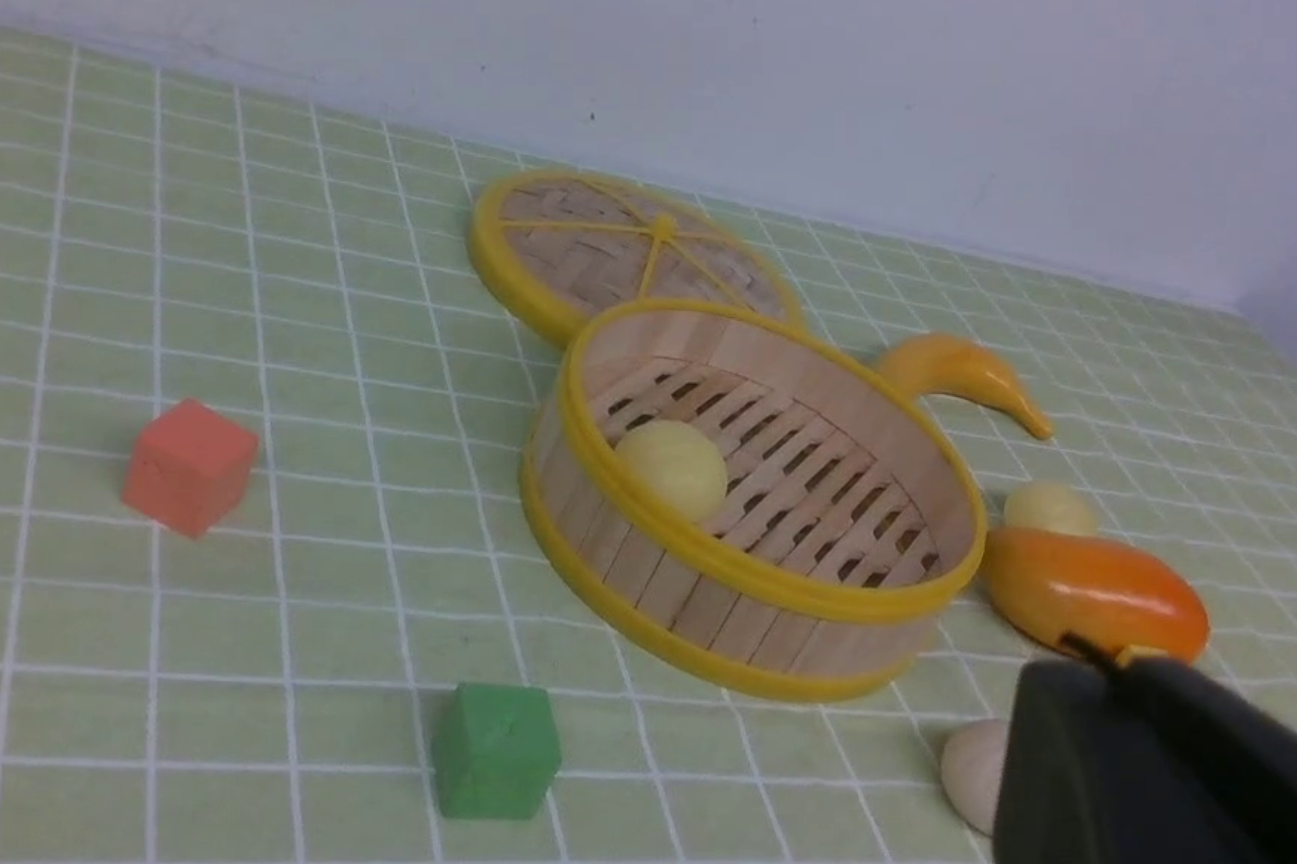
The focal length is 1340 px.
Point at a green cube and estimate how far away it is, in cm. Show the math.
Position in the image: (496, 736)
Edge pixels: (495, 818), (498, 684)
Apparent size = √((498 − 495)² + (818 − 684)²) = 134 px
True size ≈ 4.8 cm
Depth = focal length × true size / apparent size = 1340 × 4.8 / 134 = 48.0 cm
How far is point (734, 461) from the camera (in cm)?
69.3
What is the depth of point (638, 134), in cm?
98.2
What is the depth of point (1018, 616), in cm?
69.2
